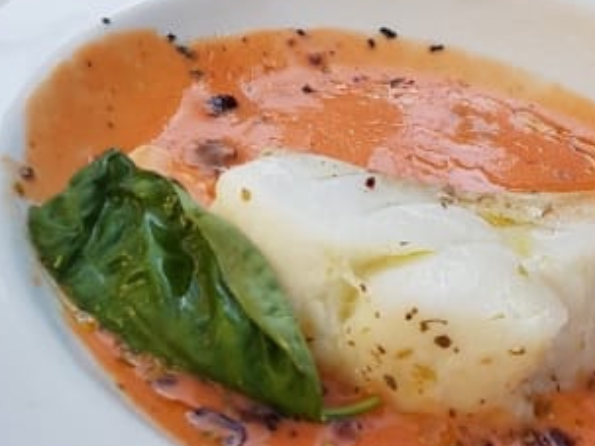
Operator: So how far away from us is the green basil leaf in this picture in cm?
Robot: 35.7 centimeters
